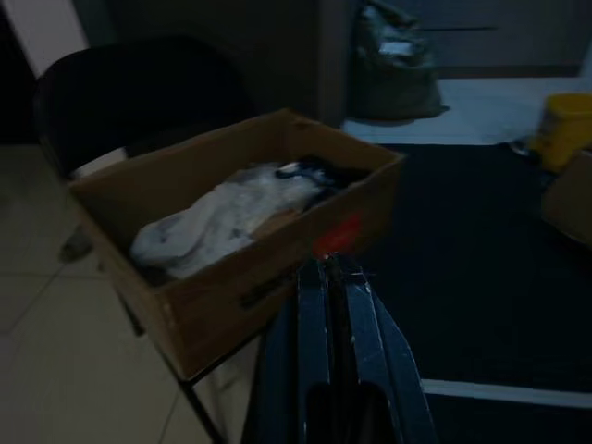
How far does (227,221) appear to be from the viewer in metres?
0.65

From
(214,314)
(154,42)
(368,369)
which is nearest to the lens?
(368,369)

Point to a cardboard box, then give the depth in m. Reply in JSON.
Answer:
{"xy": [231, 277], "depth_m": 0.458}

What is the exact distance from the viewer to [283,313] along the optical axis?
80 millimetres

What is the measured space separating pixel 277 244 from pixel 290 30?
567 mm

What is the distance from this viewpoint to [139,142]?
0.78 metres

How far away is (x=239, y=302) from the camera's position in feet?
1.62

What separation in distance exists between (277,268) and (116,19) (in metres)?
0.73

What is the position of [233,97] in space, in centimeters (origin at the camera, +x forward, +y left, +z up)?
(85.9, 15.0, 28.0)

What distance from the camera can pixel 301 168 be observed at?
667mm

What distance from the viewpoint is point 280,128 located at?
80.8 centimetres

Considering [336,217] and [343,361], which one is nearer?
[343,361]

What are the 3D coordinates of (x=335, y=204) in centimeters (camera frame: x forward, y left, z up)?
(53.9, -5.0, 2.4)

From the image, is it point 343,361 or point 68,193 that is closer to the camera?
point 343,361

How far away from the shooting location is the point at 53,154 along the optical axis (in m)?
0.63

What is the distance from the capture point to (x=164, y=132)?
769 mm

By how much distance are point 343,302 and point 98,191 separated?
0.63m

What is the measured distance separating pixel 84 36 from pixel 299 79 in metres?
0.46
